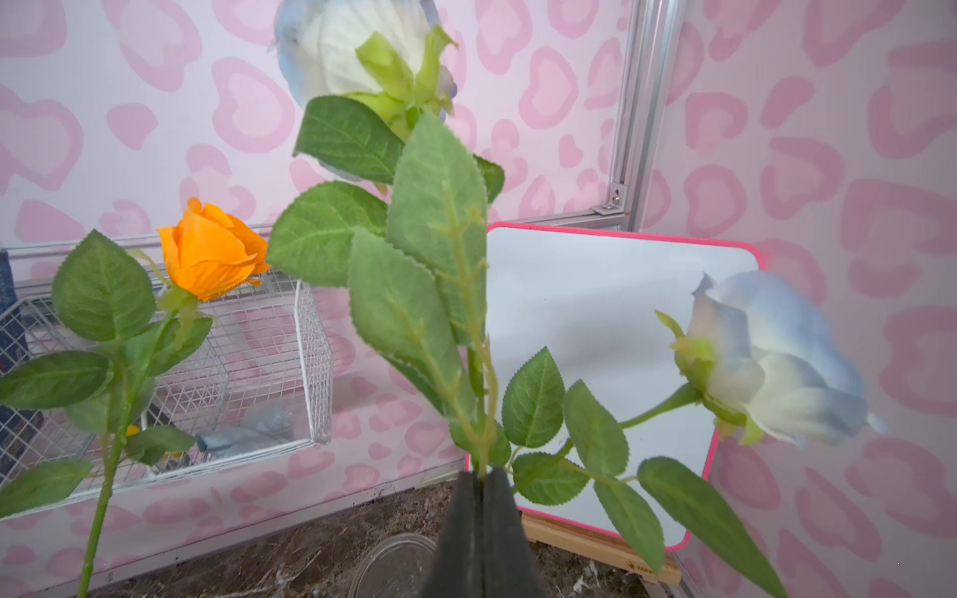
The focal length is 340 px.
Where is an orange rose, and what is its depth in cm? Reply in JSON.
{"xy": [214, 252], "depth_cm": 21.7}
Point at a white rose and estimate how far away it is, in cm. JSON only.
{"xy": [782, 376], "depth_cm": 12.7}
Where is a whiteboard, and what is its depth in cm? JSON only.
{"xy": [579, 287], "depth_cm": 36.4}
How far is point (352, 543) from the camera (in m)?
0.477
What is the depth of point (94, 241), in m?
0.197
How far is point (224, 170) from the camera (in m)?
0.330
